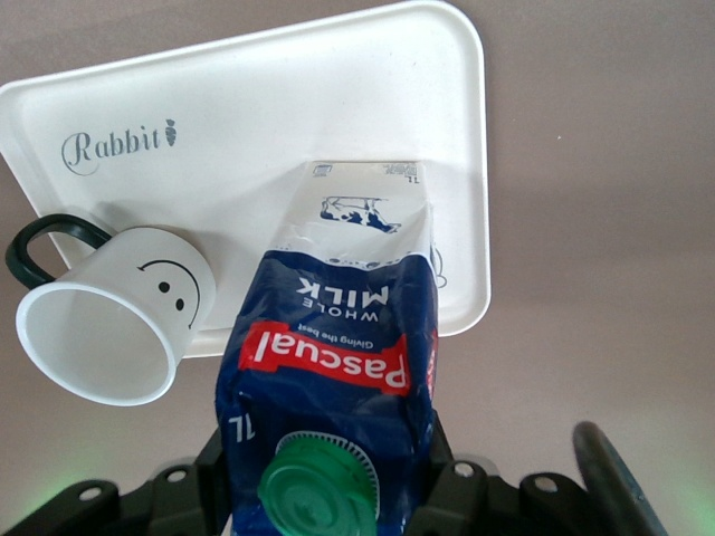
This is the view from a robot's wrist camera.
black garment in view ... False.
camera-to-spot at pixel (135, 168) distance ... 28.9 cm.
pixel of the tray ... (336, 124)
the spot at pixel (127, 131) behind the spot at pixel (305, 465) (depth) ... 16.7 cm.
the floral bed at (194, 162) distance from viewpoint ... Can't see any floral bed.
